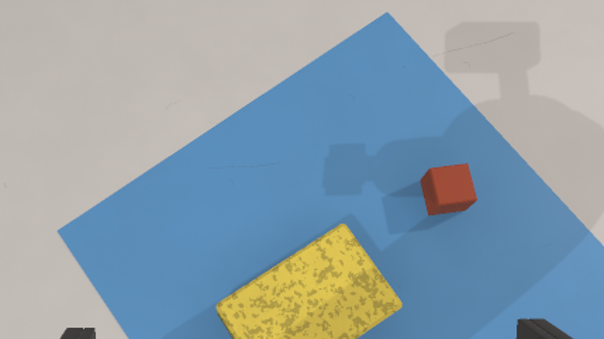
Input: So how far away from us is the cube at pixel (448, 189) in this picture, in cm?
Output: 39.1 cm
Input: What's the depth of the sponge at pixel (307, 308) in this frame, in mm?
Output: 355 mm
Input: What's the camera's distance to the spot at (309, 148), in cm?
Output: 41.6 cm
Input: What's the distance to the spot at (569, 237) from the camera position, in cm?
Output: 41.2 cm
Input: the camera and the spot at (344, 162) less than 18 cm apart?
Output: No
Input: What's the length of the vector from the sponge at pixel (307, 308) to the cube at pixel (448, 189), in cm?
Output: 10.9 cm
